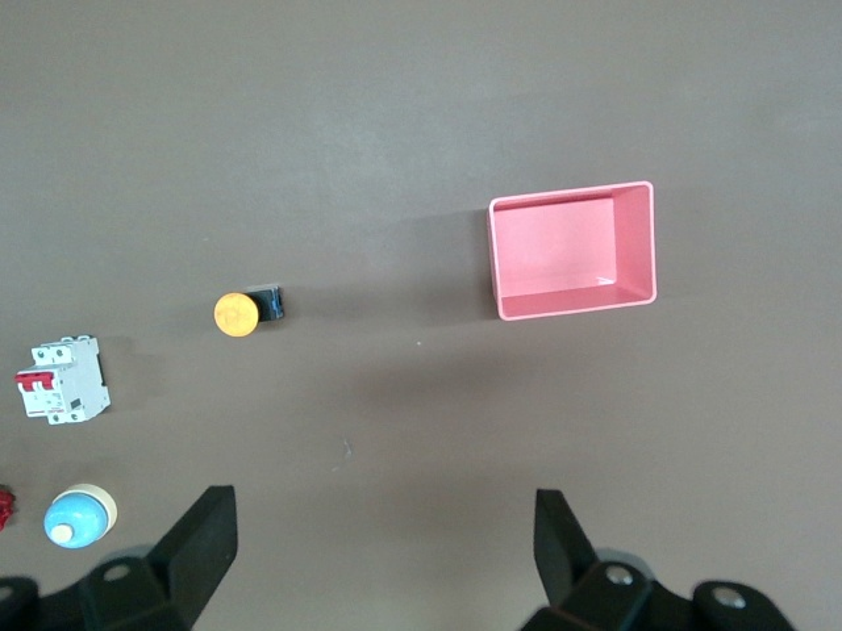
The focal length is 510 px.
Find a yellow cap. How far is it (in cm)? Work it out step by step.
Location: (234, 312)
Edge pixels: (215, 314), (258, 314)
Size in the image = 258 − 215 = 43 px
Actual size ≈ 3.9 cm
Depth = focal length × actual size ÷ size in the image = 510 × 3.9 ÷ 43 = 46.3 cm
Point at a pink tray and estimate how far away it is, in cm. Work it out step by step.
Location: (571, 250)
Edge pixels: (493, 260), (653, 241)
Size in the image = √((653 − 493)² + (260 − 241)²) = 161 px
Actual size ≈ 15.0 cm
Depth = focal length × actual size ÷ size in the image = 510 × 15.0 ÷ 161 = 47.5 cm
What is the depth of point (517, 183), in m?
0.504
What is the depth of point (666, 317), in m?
0.535
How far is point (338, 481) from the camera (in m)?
0.559
